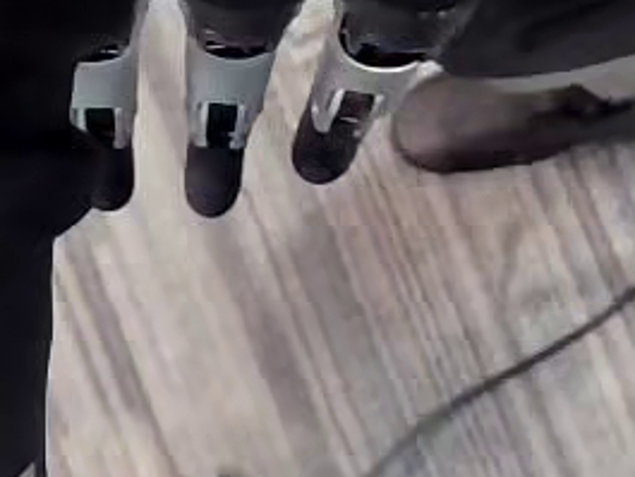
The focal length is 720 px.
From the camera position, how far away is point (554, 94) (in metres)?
0.503

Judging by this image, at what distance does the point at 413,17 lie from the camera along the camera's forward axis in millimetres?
113

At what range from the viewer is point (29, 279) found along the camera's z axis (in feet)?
0.190

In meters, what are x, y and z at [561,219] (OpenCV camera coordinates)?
(0.149, -0.008, 0.520)

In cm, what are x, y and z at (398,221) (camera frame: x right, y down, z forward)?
(5.3, -0.9, 53.4)

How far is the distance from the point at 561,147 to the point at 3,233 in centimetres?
49.9

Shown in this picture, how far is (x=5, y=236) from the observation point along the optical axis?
5.3 cm

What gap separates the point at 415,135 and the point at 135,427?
292 millimetres

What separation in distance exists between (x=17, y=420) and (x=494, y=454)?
1.607 ft

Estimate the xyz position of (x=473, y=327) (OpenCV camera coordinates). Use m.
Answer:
(0.101, 0.061, 0.522)

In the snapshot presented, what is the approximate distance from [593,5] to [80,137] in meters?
0.237

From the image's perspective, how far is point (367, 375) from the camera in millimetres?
526

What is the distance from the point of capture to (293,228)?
1.787 feet

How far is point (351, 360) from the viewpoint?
1.734 ft

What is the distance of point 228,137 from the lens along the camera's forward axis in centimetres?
16.2

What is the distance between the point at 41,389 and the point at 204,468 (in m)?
0.499

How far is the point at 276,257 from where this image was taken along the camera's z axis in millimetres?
544

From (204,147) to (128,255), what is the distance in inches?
16.52
